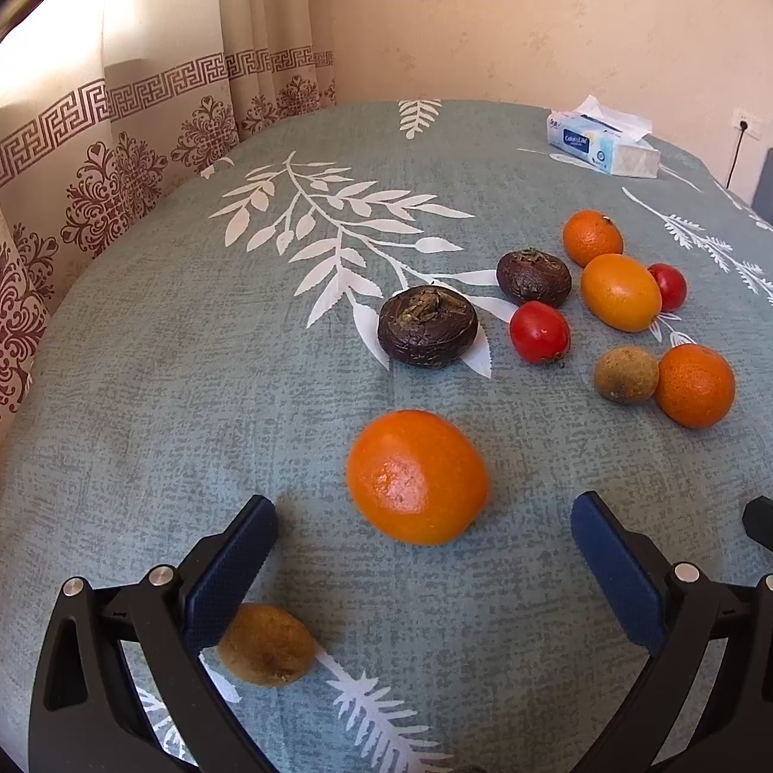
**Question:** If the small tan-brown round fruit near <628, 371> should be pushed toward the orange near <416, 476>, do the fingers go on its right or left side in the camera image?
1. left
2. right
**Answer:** 2

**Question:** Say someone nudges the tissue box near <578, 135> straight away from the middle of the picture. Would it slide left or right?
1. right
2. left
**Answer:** 1

